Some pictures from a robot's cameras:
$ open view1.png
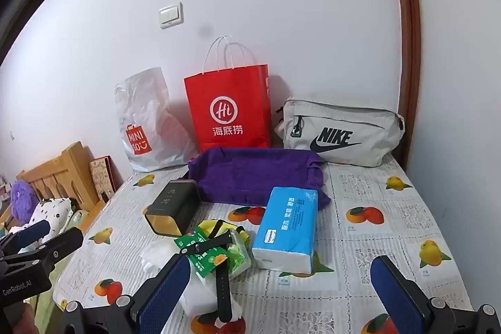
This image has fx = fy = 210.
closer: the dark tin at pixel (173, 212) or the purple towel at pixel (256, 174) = dark tin
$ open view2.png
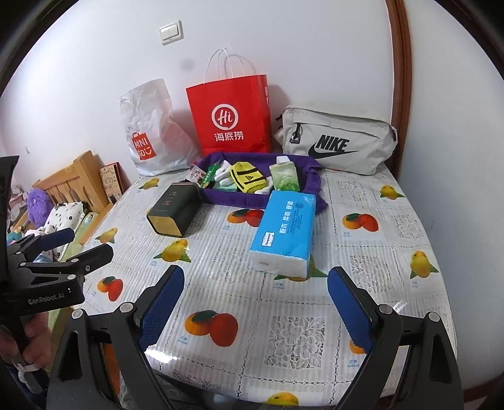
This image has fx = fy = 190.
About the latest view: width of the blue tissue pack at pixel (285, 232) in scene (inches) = 3.5
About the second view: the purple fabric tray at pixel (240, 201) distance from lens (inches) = 17.3
